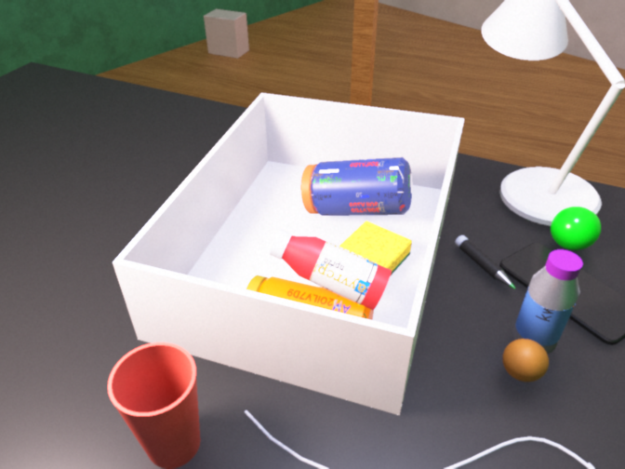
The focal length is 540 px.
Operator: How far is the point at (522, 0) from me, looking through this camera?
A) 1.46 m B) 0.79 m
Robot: B)
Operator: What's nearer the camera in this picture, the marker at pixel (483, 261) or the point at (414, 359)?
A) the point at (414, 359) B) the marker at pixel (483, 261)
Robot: A)
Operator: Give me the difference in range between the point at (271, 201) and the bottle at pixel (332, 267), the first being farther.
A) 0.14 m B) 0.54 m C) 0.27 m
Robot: C)
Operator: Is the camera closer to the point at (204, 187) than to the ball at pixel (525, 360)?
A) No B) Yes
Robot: A)
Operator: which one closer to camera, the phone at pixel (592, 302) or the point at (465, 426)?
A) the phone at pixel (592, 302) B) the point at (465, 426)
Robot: B)
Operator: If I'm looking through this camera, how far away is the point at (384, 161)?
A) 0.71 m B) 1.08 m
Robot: A)
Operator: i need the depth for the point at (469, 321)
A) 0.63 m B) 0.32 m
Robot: A)
